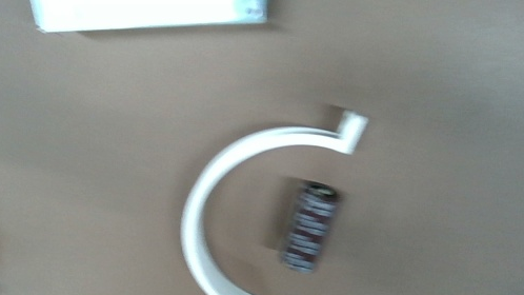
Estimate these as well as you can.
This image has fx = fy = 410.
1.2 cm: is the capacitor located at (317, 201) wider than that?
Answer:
yes
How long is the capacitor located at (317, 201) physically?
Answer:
Roughly 7 cm.
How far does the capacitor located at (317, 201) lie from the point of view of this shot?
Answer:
The depth is 28 cm.
